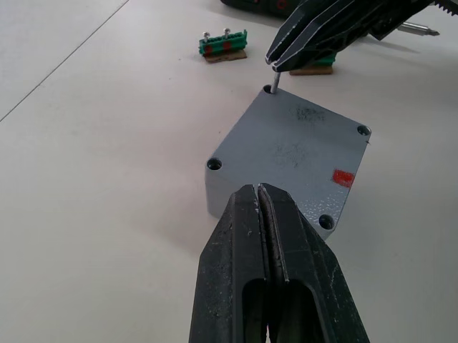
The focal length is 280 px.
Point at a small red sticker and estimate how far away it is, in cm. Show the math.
Pixel: (342, 178)
Opposite edges: (332, 175), (352, 181)
Span in the image = sqrt((352 - 332)^2 + (181 - 175)^2) = 21 px
True span ≈ 1.1 cm
Depth = focal length * true span / span in the image = 280 * 1.1 / 21 = 14.7 cm
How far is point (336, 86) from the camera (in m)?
0.27
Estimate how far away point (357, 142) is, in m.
0.16
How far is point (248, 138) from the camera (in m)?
0.16
